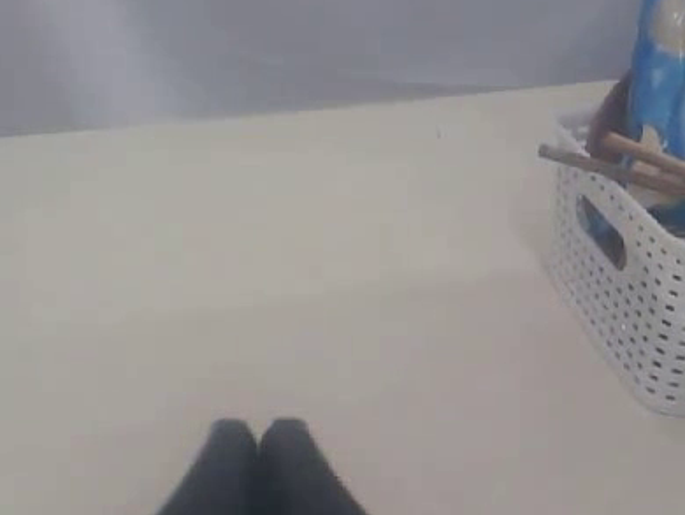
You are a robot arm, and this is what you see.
Comparing the spot at pixel [652, 306] and the spot at pixel [16, 55], the smaller distance from the camera belongs to the spot at pixel [652, 306].
The spot at pixel [680, 201] lies at roughly 15.2 inches from the camera.
Measured from the camera, the spot at pixel [20, 426] is 15.8 inches away.
